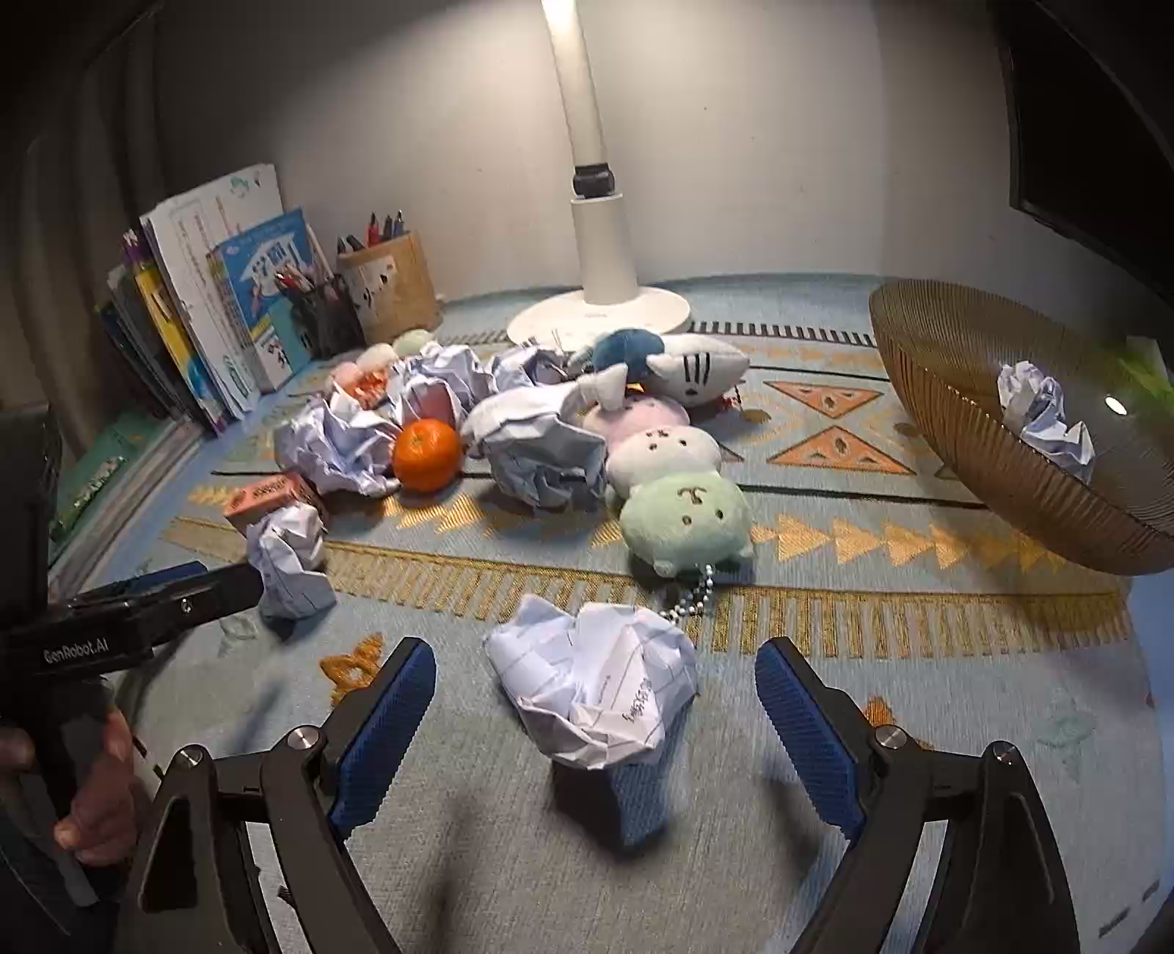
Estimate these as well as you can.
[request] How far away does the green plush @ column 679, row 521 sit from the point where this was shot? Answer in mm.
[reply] Approximately 162 mm
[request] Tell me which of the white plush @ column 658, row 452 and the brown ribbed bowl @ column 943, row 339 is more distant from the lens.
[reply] The brown ribbed bowl
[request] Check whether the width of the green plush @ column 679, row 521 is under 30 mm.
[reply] No
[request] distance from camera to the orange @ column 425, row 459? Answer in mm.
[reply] Approximately 221 mm
